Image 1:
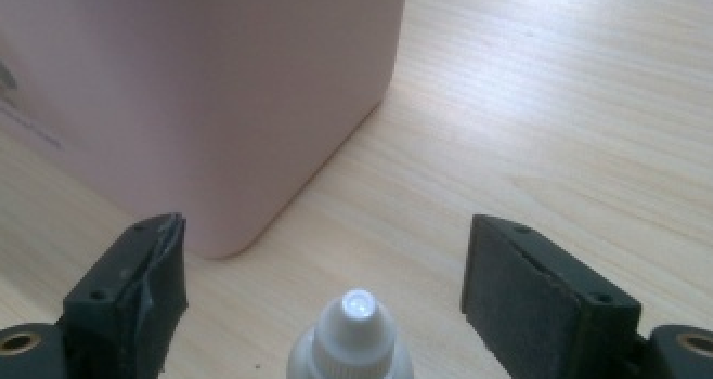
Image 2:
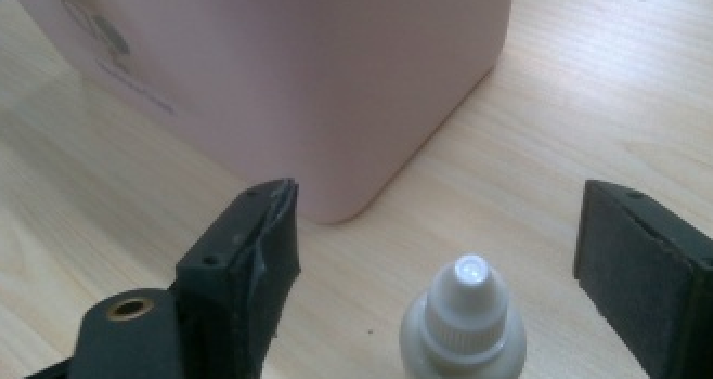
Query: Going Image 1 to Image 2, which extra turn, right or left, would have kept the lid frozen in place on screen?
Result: right
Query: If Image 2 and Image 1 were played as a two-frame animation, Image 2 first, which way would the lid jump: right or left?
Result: left
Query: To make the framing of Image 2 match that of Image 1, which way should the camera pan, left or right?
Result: right
